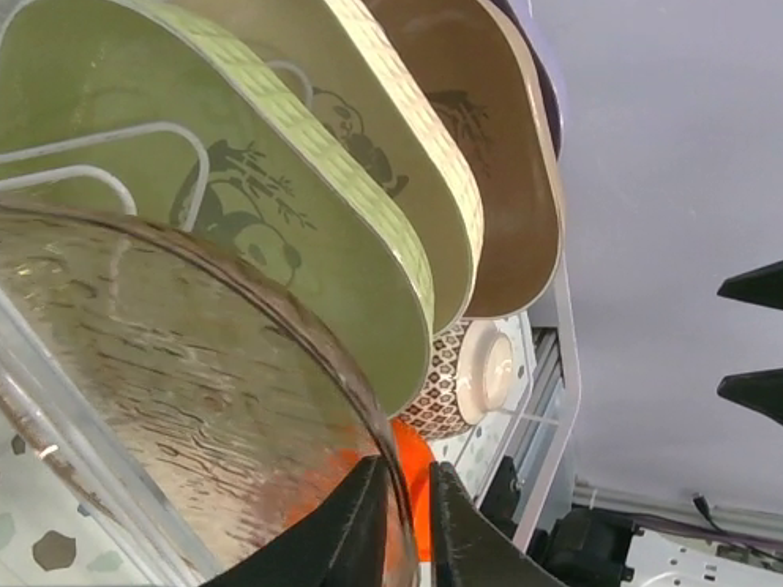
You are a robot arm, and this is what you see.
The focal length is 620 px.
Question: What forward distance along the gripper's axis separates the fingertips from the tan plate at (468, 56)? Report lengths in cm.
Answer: Estimated 16.7cm.

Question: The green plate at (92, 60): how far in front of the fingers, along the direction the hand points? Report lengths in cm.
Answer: Roughly 7.2cm ahead of the tips.

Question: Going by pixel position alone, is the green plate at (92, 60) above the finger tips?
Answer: Yes.

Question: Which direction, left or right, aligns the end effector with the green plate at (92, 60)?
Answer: Pretty sure it's left.

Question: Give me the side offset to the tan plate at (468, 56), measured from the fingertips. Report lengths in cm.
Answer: About 2.0cm to the right, I think.

